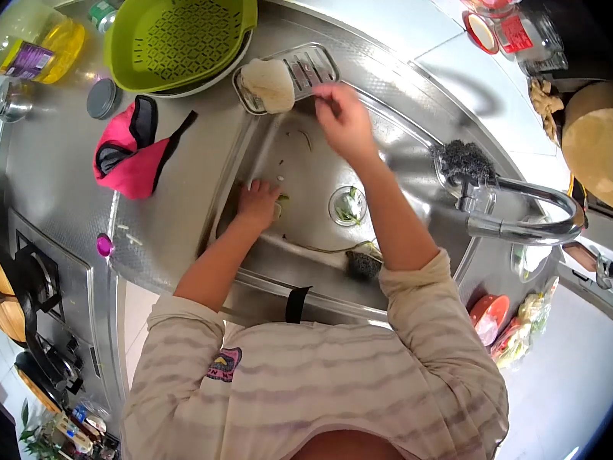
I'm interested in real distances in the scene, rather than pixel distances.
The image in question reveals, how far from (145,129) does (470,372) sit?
56.8cm

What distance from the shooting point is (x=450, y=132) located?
0.407 meters

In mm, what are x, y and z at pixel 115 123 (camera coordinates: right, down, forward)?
(-334, -191, 282)

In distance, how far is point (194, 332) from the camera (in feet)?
0.803

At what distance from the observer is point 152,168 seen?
322 millimetres

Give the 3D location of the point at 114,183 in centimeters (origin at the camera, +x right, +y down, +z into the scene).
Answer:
(-31.6, -7.8, 29.1)

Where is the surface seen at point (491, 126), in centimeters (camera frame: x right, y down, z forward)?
(40.8, -22.5, 36.0)

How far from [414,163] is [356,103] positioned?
377mm

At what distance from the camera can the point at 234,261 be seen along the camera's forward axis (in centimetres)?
36.1

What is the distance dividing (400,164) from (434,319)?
46.1 cm

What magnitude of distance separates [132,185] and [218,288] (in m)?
0.229

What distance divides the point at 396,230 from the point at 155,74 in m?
0.452

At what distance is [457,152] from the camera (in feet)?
1.281

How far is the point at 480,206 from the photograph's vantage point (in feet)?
1.595

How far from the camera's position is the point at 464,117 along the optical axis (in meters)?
0.398

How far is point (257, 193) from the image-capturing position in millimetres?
469

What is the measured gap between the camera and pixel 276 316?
1.477 ft

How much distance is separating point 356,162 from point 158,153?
0.311 metres
